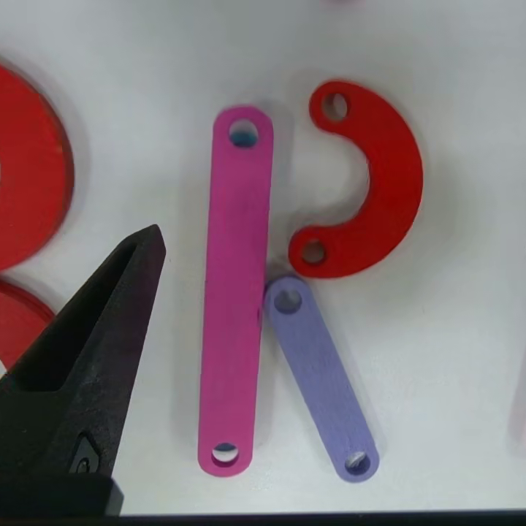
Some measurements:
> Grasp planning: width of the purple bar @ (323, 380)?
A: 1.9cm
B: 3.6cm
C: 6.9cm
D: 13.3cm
A
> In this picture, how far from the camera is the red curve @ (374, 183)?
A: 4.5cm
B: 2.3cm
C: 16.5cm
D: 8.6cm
C
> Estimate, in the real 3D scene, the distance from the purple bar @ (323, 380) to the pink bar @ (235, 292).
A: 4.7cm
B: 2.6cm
A
